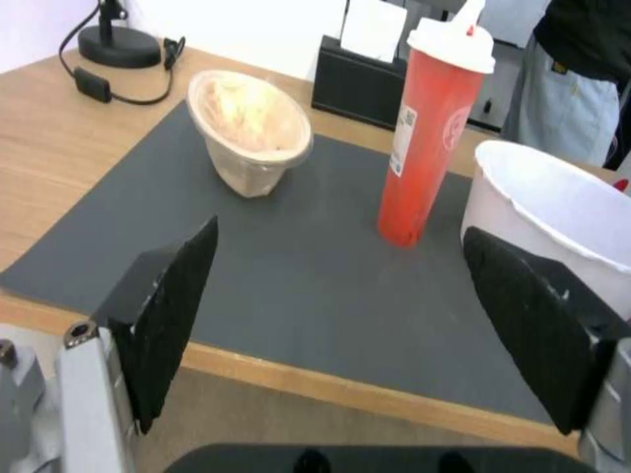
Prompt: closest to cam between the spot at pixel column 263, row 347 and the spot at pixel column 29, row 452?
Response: spot at pixel column 29, row 452

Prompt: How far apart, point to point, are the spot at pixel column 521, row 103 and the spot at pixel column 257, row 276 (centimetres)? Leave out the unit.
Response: 130.0

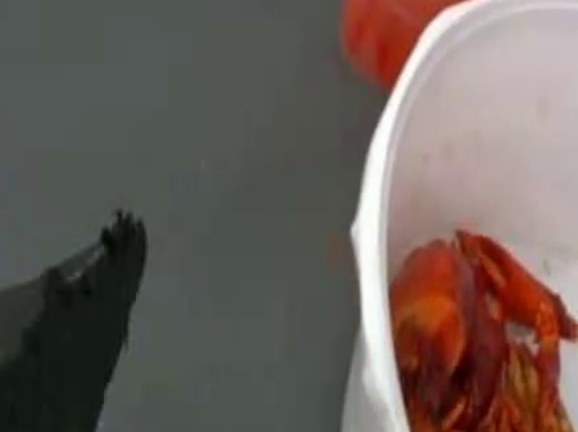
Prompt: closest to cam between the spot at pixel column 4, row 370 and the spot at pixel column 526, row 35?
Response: spot at pixel column 4, row 370

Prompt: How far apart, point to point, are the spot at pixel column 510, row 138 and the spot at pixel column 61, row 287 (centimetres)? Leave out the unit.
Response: 18.3

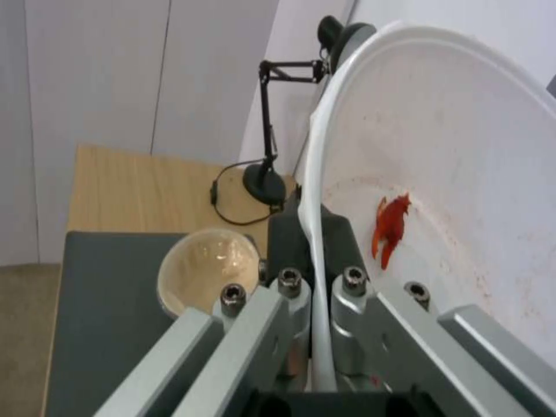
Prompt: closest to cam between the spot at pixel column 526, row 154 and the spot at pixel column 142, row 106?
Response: spot at pixel column 526, row 154

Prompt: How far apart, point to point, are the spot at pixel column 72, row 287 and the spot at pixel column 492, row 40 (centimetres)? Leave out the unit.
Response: 84.5

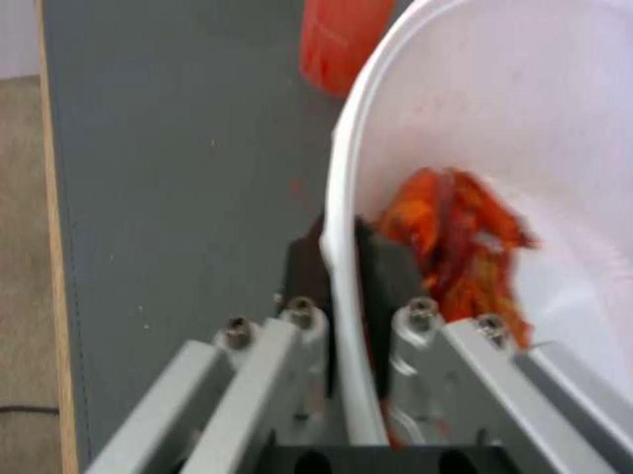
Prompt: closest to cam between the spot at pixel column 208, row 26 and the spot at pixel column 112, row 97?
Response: spot at pixel column 112, row 97

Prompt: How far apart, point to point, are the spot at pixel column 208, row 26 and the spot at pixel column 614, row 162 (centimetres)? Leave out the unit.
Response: 27.2

